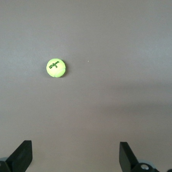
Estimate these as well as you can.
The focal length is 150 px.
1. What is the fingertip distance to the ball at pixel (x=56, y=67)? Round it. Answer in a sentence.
The ball at pixel (x=56, y=67) is located 39 centimetres from the end effector's fingertips.
